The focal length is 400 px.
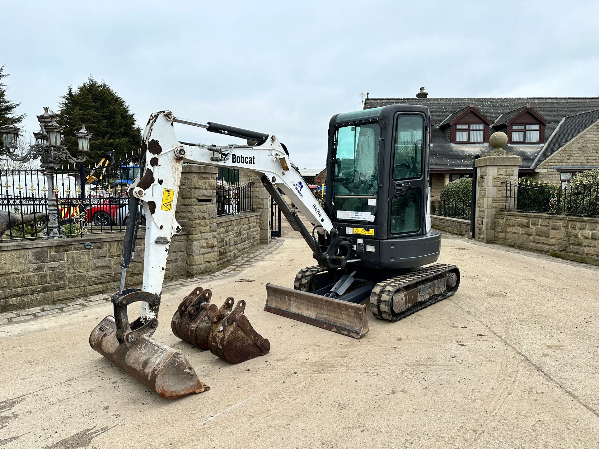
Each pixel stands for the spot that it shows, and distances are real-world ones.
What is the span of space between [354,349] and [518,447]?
6.38 ft

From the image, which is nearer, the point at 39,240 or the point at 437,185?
the point at 39,240

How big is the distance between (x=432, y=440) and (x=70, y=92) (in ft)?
137

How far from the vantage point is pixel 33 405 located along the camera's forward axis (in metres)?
3.42

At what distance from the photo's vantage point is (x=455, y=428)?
300 centimetres

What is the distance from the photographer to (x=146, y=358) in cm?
348

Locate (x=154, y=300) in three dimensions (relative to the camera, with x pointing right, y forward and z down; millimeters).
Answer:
(-1321, 3607, 693)

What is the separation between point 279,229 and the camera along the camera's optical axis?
15328 millimetres

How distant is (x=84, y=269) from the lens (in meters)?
6.75

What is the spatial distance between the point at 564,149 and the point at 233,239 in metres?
21.3

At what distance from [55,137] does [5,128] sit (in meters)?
0.78

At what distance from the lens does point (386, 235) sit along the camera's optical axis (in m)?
5.39

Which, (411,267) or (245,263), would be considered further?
(245,263)

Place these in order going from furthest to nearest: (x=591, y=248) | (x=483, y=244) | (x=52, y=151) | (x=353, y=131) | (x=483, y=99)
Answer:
(x=483, y=99) → (x=483, y=244) → (x=591, y=248) → (x=52, y=151) → (x=353, y=131)

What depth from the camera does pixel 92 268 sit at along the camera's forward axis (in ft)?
22.4

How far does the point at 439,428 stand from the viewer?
118 inches

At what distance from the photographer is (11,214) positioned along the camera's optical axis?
22.6ft

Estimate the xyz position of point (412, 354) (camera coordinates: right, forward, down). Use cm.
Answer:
(124, 434, 143)

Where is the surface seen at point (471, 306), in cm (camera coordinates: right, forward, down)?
(265, 609, 126)

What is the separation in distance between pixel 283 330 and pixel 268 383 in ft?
4.59

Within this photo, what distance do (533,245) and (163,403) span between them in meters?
10.8

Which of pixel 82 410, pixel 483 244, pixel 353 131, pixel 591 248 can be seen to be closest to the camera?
pixel 82 410

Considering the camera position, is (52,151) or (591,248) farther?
(591,248)
